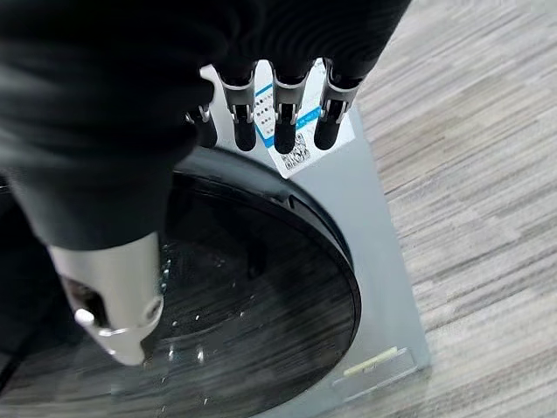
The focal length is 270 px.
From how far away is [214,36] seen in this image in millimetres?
55

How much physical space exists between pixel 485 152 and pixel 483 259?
0.38 m

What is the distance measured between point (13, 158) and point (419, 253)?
760mm

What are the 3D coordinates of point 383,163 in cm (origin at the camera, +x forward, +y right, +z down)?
(100.8, 37.1, -15.9)

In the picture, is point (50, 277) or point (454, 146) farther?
point (454, 146)

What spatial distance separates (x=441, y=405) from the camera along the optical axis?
47.4cm

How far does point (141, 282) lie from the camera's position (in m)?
0.07

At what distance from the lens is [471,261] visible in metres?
0.62

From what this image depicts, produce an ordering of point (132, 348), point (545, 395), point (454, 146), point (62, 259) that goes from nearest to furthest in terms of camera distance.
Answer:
point (62, 259), point (132, 348), point (545, 395), point (454, 146)

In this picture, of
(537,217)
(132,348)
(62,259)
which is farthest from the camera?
(537,217)

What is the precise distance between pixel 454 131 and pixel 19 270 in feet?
3.71

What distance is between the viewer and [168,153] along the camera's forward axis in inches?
2.38

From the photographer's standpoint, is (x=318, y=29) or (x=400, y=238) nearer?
(x=318, y=29)

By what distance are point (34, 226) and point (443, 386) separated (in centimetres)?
63.6

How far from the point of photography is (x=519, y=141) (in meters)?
0.80

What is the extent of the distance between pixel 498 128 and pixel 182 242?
1044mm

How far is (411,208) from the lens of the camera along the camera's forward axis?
803 mm

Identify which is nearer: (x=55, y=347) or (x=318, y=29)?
(x=318, y=29)

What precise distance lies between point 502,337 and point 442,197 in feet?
1.28

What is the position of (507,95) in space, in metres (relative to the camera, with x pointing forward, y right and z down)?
(0.963, 0.760, -0.375)

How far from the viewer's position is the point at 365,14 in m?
0.07

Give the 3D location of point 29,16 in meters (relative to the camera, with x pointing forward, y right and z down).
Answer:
(0.040, -0.038, -0.029)

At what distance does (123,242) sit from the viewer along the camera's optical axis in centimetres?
6.5
